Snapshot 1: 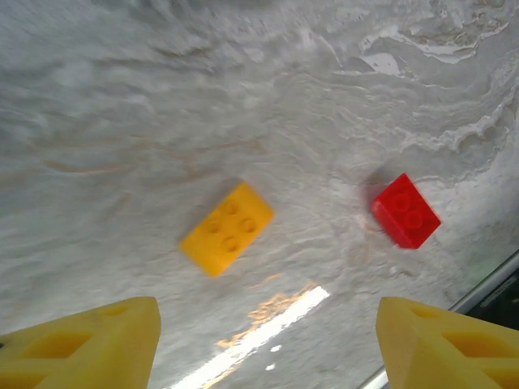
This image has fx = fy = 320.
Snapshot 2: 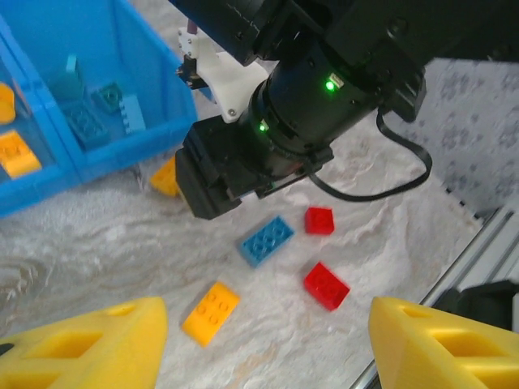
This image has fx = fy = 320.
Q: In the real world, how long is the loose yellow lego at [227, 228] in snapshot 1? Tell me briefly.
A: It's 5.9 cm long.
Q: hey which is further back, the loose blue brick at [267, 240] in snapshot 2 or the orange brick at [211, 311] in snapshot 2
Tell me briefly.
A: the loose blue brick
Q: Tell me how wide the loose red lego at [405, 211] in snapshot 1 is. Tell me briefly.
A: I'd estimate 3.6 cm.
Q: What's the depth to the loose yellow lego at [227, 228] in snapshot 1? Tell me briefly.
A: I'd estimate 20.1 cm.
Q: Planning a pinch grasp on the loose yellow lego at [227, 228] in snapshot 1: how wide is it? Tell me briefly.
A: 3.1 cm, roughly.
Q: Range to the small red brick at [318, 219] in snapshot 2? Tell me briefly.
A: The small red brick at [318, 219] in snapshot 2 sits about 40.6 cm away.
